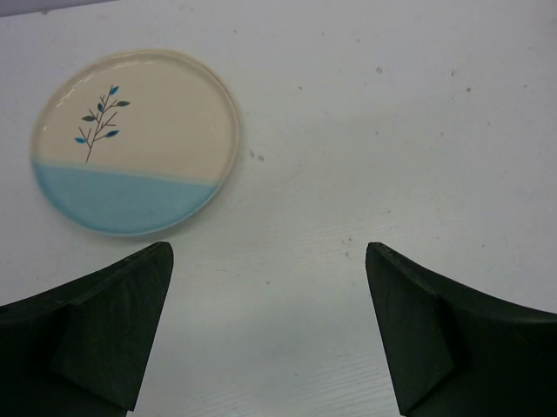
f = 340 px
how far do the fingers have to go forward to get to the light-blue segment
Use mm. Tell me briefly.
143 millimetres more.
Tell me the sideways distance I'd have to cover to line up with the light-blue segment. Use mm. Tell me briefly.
Estimate: 149 millimetres to the left.
